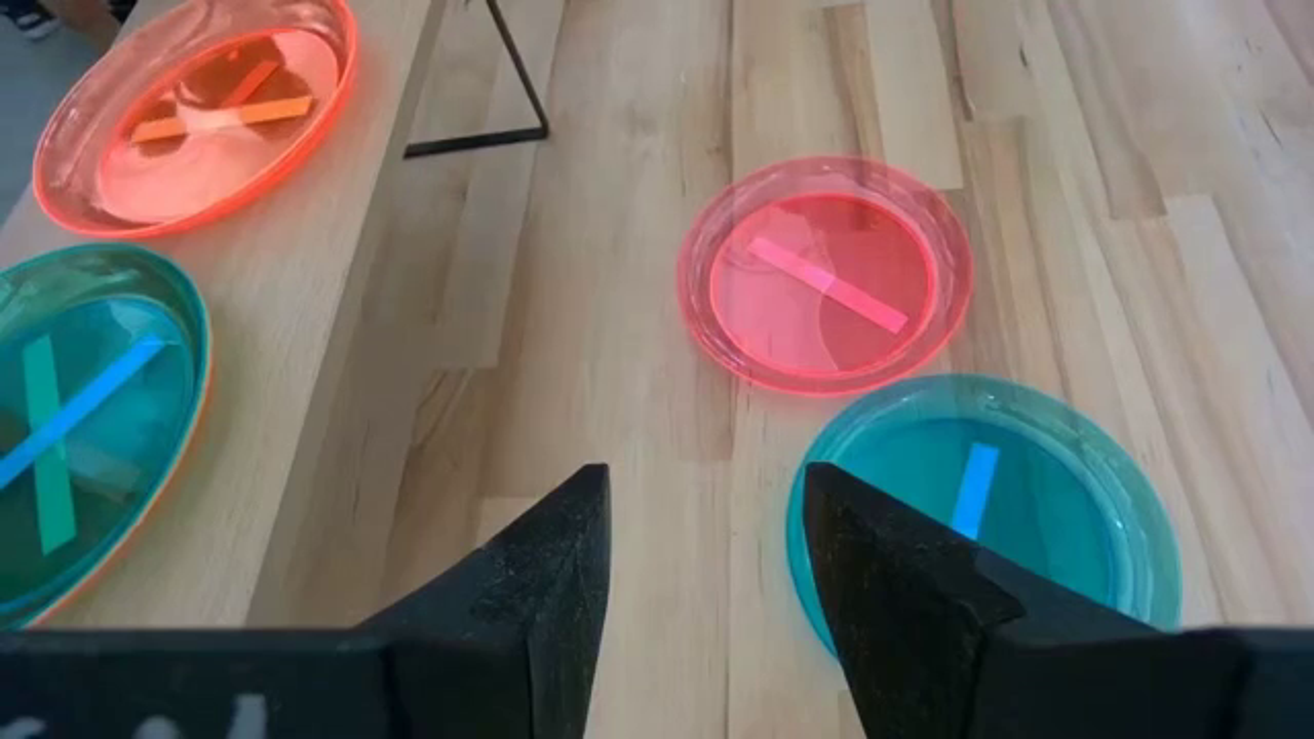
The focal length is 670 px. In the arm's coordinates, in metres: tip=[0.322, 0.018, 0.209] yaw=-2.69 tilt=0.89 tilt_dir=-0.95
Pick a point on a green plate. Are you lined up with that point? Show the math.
Green plate: pixel (103, 308)
Where the gripper would land if it went straight down: (778, 653)
Offset right in the picture ≈ -0.250 m
Offset up in the picture ≈ 0.113 m
Picture right, in the arm's axes = (cos(yaw), sin(yaw)) = (cos(-2.69), sin(-2.69)) = (-0.900, -0.436)
Picture up, in the arm's axes = (-sin(yaw), cos(yaw)) = (0.436, -0.900)
Move = offset right * picture right + offset up * picture up = -0.250 * (-0.900, -0.436) + 0.113 * (0.436, -0.900) = (0.274, 0.007) m
New position = tip + move = (0.322, 0.018) + (0.274, 0.007) = (0.596, 0.025) m
Length of the move = sqrt(0.274^2 + 0.007^2) = 0.274 m
Lined up (within 0.02 m)? 0.274 >= 0.02, so no
